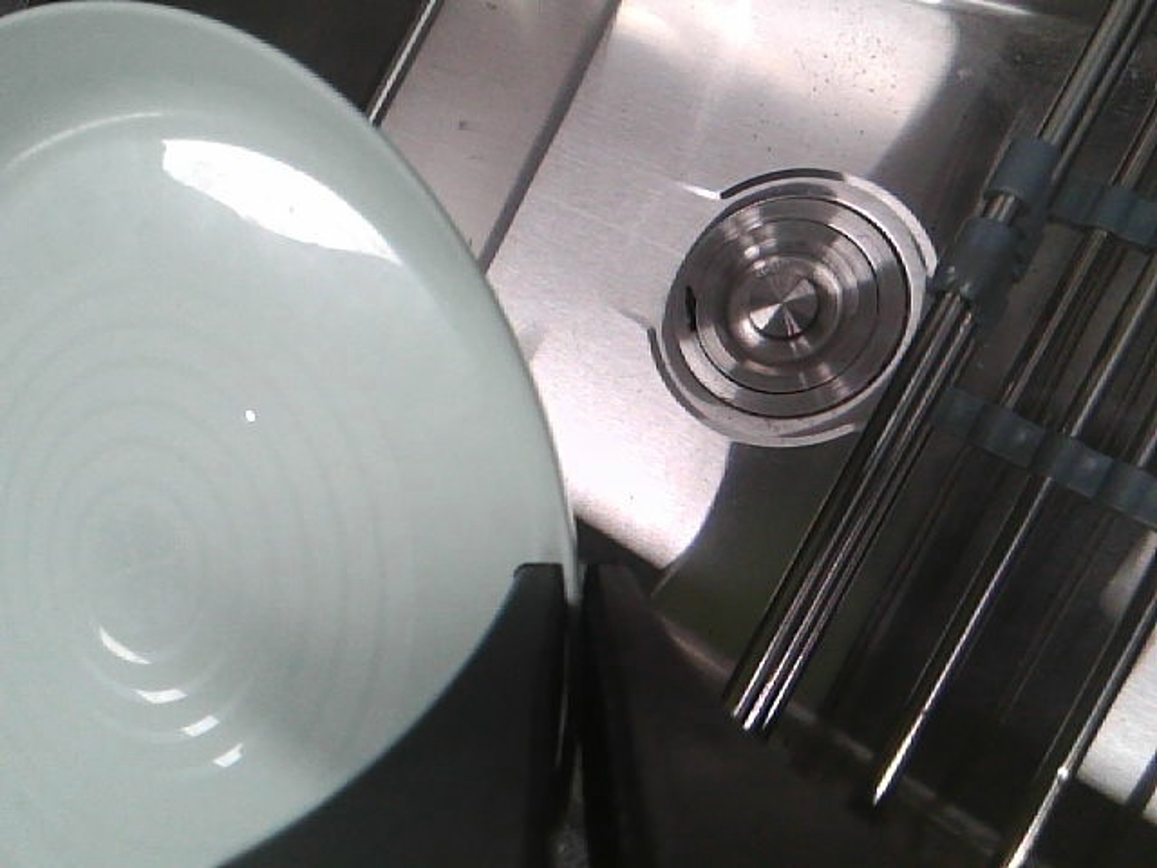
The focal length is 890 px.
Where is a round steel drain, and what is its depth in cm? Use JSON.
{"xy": [792, 306], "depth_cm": 41.5}
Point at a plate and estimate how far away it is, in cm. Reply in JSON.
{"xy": [279, 471], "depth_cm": 14.3}
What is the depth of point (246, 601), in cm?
14.6
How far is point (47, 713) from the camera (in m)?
0.15
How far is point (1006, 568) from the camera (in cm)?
35.9
